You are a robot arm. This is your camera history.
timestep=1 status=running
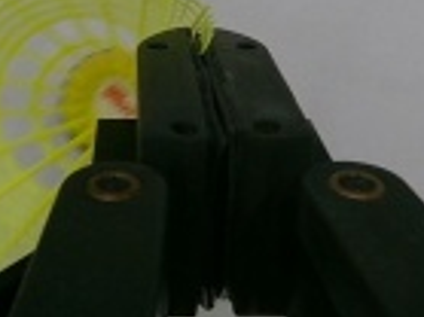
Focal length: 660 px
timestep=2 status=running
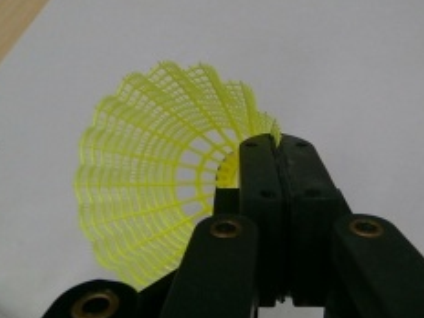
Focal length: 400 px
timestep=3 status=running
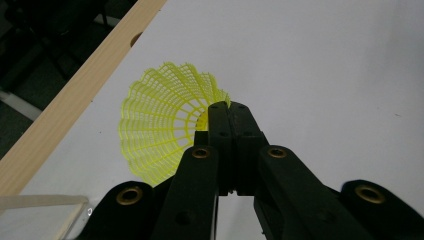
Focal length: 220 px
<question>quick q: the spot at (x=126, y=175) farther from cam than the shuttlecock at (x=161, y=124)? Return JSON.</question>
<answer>{"value": true}</answer>
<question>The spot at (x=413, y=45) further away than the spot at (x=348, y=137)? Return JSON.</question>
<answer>{"value": true}</answer>
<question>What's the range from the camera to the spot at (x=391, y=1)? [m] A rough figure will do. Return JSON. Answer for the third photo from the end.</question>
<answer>{"value_m": 0.19}</answer>
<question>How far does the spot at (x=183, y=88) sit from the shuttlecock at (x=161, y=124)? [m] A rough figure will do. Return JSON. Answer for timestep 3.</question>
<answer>{"value_m": 0.03}</answer>
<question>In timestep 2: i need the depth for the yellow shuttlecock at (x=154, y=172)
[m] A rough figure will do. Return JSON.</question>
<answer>{"value_m": 0.17}</answer>
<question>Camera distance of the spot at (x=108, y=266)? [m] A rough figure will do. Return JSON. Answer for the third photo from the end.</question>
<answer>{"value_m": 0.06}</answer>
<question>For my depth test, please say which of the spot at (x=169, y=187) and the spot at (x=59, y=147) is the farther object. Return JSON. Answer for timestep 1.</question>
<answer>{"value": "spot at (x=59, y=147)"}</answer>
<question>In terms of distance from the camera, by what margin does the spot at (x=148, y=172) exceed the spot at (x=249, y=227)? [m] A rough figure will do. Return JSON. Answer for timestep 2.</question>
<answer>{"value_m": 0.09}</answer>
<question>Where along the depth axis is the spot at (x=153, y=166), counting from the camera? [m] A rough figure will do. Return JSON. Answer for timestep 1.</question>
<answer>{"value_m": 0.09}</answer>
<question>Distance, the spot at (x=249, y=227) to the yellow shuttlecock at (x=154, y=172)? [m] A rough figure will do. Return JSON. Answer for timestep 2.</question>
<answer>{"value_m": 0.10}</answer>
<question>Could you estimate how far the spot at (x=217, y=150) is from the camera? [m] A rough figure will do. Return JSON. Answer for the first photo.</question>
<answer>{"value_m": 0.09}</answer>
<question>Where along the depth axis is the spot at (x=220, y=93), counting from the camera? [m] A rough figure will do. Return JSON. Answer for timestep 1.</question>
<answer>{"value_m": 0.10}</answer>
